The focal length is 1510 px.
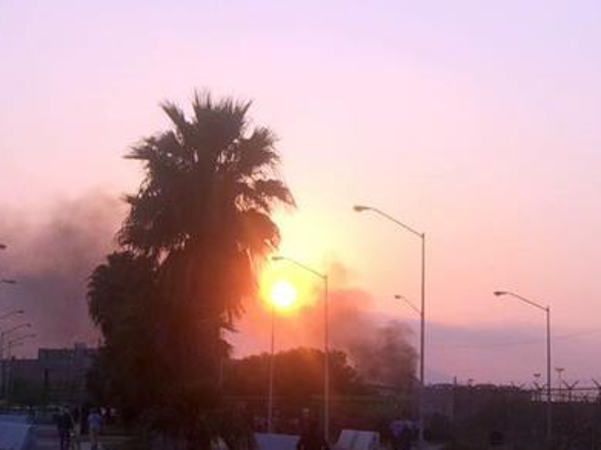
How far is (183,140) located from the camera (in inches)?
1531

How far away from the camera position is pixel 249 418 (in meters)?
47.5

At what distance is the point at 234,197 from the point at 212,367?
14.1ft

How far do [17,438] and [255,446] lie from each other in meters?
9.37

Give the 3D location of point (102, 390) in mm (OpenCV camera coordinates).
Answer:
(-8587, 7204, 65202)

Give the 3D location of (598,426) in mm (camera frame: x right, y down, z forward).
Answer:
(9935, 6735, 51666)

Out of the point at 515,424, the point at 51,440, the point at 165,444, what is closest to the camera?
the point at 165,444

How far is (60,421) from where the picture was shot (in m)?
55.0

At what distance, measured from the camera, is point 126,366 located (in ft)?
146

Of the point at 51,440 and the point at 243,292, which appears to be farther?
the point at 51,440

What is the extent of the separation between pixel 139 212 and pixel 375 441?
1227 inches

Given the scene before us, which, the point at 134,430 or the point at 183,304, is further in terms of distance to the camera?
the point at 134,430

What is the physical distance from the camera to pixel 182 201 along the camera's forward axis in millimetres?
37600

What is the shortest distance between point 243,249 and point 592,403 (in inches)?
741

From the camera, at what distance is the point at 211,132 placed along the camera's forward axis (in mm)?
38893

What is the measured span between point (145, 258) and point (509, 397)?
2676cm

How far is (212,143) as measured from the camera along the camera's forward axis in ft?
127

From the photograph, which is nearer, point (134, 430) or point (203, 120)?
point (203, 120)

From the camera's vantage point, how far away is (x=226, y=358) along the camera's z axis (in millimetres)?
41254

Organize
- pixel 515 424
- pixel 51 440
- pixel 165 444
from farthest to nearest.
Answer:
1. pixel 51 440
2. pixel 515 424
3. pixel 165 444

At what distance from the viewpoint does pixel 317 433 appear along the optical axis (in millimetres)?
28827

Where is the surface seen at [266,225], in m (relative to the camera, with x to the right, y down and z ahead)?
(-0.86, 0.00, 38.28)

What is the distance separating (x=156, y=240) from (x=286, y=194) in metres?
3.59
